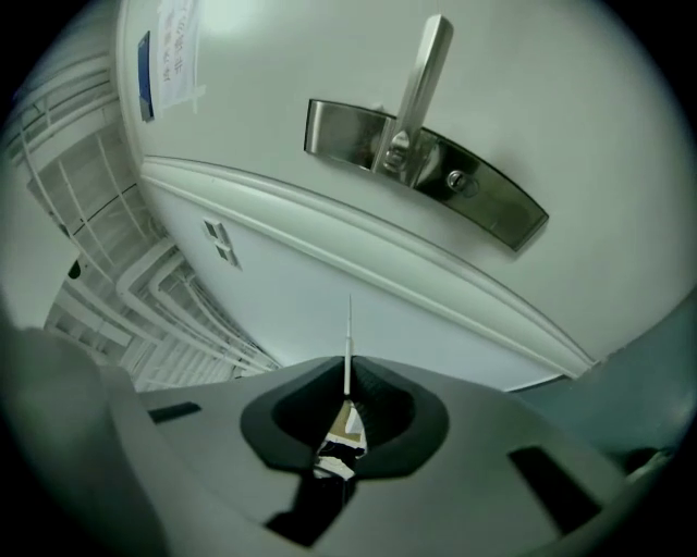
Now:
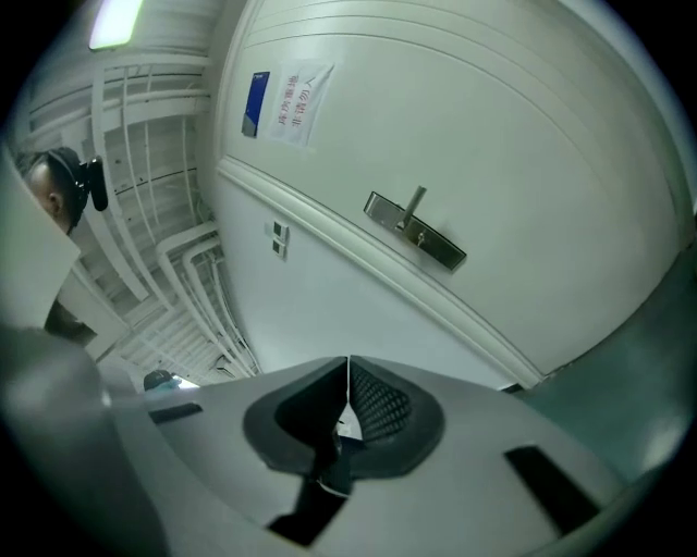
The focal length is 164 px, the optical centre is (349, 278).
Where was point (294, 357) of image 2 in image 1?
[302, 358]
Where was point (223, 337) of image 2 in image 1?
[229, 350]
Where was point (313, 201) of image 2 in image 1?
[228, 171]
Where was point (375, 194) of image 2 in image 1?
[318, 102]
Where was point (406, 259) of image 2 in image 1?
[421, 238]
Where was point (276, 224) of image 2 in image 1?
[207, 224]
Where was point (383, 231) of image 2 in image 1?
[361, 184]
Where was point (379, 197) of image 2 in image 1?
[330, 105]
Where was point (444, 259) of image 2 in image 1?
[507, 230]
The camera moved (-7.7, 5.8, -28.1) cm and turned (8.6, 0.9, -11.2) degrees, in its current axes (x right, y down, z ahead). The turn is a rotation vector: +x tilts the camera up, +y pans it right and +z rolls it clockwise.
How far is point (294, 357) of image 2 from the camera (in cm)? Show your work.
Match in image 1: (302, 358)
Lens distortion: too large to triangulate
Depth: about 178.5 cm
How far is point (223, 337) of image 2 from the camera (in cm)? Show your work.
Match in image 1: (229, 350)
Lens distortion: too large to triangulate
Depth: about 205.4 cm
